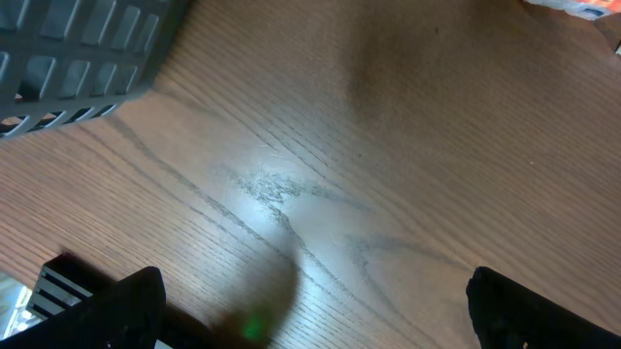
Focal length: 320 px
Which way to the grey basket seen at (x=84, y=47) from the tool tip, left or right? That's left.
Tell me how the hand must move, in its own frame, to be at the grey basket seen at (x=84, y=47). Move the gripper 0.114 m left, 0.061 m up and 0.098 m forward.
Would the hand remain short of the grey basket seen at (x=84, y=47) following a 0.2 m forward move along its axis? no
